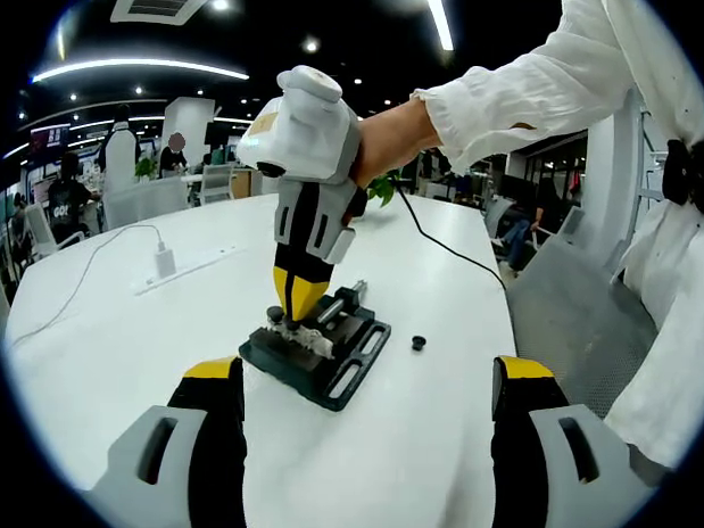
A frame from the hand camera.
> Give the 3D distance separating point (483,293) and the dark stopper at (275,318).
Roughly 42.4cm
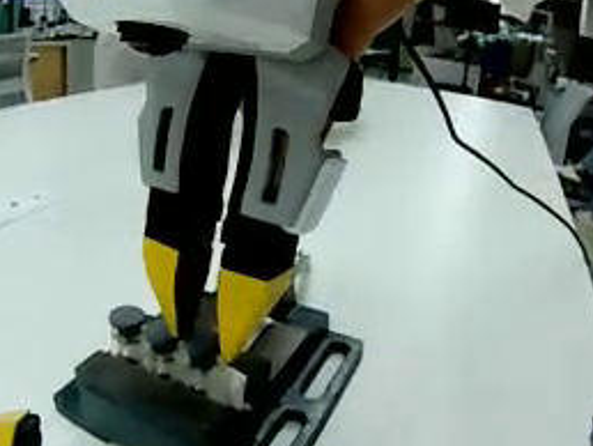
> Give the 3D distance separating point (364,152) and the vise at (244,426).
Roughly 69.4cm
